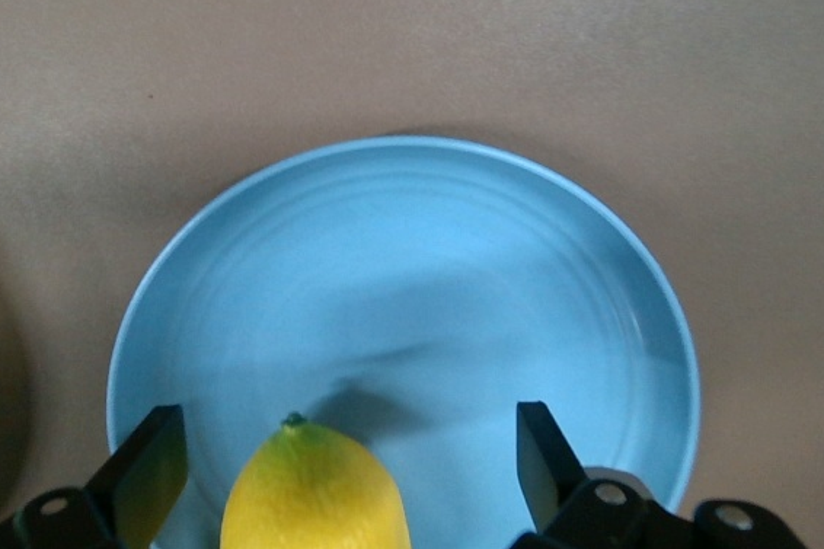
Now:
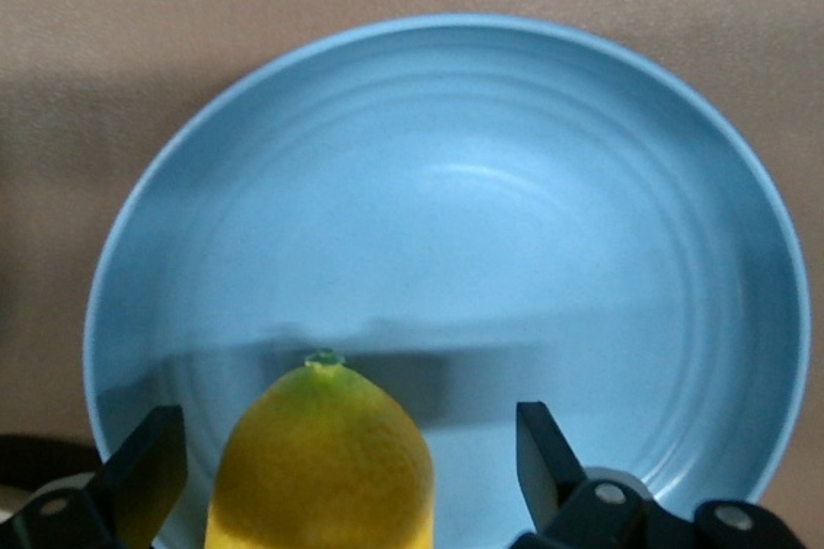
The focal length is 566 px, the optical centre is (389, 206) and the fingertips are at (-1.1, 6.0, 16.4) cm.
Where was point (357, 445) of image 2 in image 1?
[322, 491]
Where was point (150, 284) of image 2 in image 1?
[156, 360]
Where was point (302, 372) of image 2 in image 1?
[276, 434]
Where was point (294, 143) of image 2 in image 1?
[264, 238]
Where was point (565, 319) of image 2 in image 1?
[502, 356]
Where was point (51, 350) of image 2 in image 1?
[89, 439]
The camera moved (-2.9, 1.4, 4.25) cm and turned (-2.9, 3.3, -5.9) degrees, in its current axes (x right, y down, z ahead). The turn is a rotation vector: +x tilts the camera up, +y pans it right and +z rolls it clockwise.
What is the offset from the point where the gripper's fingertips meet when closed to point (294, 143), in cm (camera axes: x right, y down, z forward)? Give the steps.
Match in image 1: (264, 238)
Lens distortion: small
Without the rotation = (264, 238) rotated by (2.9, -3.3, 5.9) degrees = (228, 195)
Shift in x = 228 - 294 = -66 px
Pixels from centre = 228 - 389 = -161 px
Depth = (focal length * move right - pixels from centre * move ahead) / shift = (566 * (-2.9) - (-161) * 4.25) / (-66) = (-1641.4 - (-684.25)) / (-66) = -957.15 / (-66) = 14.5 cm
Right of the camera = (x - centre x) * depth / focal length = (294 - 389) * 14.5 / 566 = -2.4 cm
Down from the camera = (y - centre y) * depth / focal length = (143 - 206) * 14.5 / 566 = -1.6 cm
Offset = (right, down, depth) - fingertips = (-2.4, -1.6, 14.5) - (-1.1, 6.0, 16.4) = (-1.3, -7.6, -1.9) cm
Would the fingertips close on that exact spot? no
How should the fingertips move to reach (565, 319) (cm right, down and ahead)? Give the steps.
Match in image 1: (502, 356)
Lens distortion: small
Without the rotation = (502, 356) rotated by (2.9, -3.3, 5.9) degrees = (453, 333)
Shift in x = 453 - 565 = -112 px
Pixels from centre = 453 - 389 = 64 px
Depth = (focal length * move right - pixels from centre * move ahead) / shift = (566 * (-2.9) - 64 * 4.25) / (-112) = (-1641.4 - 272) / (-112) = -1913.4 / (-112) = 17.1 cm
Right of the camera = (x - centre x) * depth / focal length = (565 - 389) * 17.1 / 566 = 5.3 cm
Down from the camera = (y - centre y) * depth / focal length = (319 - 206) * 17.1 / 566 = 3.4 cm
Offset = (right, down, depth) - fingertips = (5.3, 3.4, 17.1) - (-1.1, 6.0, 16.4) = (6.4, -2.6, 0.7) cm
Would the fingertips close on that exact spot? no
